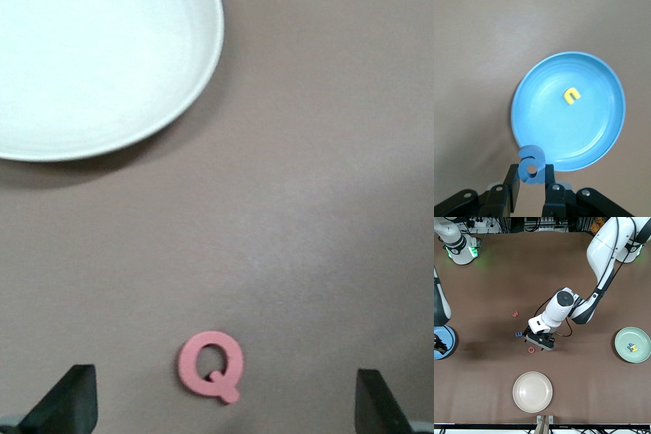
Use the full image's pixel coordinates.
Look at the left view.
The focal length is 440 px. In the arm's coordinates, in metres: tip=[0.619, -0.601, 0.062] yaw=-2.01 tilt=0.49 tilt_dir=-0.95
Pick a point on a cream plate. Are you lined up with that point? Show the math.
Cream plate: pixel (47, 49)
Spot straight below the gripper: (204, 387)
Error right in the image ≈ -0.099 m
Error up in the image ≈ 0.190 m
Image right, in the arm's axes = (cos(yaw), sin(yaw)) = (cos(-2.01), sin(-2.01)) = (-0.425, -0.905)
Image up, in the arm's axes = (-sin(yaw), cos(yaw)) = (0.905, -0.425)
Move = error right × image right + error up × image up = -0.099 × (-0.425, -0.905) + 0.190 × (0.905, -0.425) = (0.214, 0.009) m
New position = tip + move = (0.619, -0.601) + (0.214, 0.009) = (0.833, -0.592) m
Length of the move = √(0.214² + 0.009²) = 0.214 m
Lined up (within 0.02 m)? 0.214 ≥ 0.02, so no
